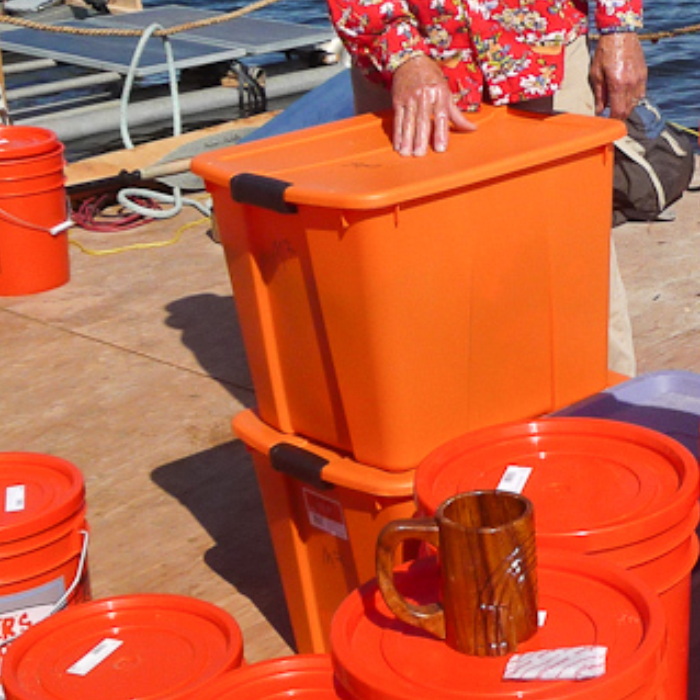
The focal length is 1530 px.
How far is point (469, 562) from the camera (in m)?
2.109
